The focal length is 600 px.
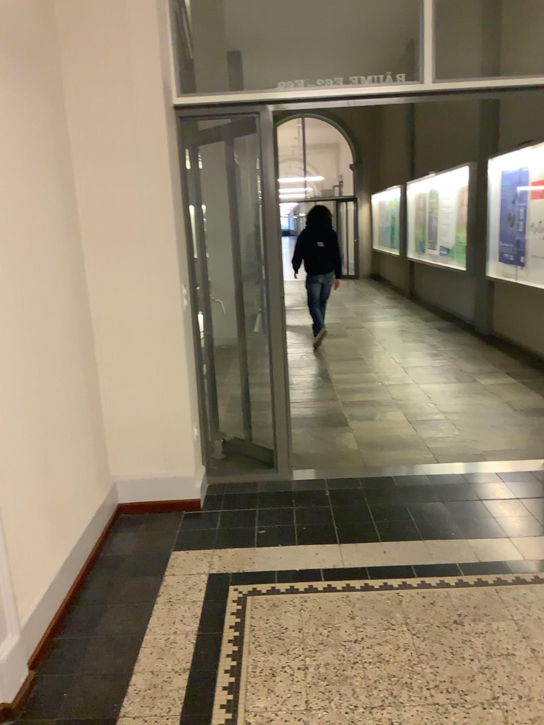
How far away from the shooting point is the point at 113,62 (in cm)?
288

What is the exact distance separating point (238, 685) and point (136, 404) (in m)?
1.61

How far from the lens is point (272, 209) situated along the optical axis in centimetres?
332

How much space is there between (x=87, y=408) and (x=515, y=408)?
3.31m

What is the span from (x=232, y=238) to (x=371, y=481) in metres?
1.63

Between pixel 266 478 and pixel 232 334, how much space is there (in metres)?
0.90

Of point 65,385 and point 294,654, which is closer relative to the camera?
point 294,654

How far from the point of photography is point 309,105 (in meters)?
3.15

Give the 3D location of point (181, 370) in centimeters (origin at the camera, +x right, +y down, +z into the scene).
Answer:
(-48, 9, 325)

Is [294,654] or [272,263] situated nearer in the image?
[294,654]

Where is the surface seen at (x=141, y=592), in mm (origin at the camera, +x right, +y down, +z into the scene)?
(-550, 1012, 2564)

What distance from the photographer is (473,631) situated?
2.23 metres

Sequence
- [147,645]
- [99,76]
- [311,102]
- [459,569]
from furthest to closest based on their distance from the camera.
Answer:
[311,102] → [99,76] → [459,569] → [147,645]

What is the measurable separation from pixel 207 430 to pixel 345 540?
3.75 feet

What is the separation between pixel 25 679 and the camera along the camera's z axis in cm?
206

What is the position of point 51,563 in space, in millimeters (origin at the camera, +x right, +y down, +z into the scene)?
(-887, 844, 2430)

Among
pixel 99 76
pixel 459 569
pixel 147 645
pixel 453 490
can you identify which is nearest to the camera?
pixel 147 645

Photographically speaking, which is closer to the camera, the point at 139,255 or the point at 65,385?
the point at 65,385

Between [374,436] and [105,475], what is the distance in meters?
1.93

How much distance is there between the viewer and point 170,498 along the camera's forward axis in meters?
3.35

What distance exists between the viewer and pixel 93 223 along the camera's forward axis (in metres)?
3.04

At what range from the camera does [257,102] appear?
3.15 m

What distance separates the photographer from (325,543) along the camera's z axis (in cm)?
289
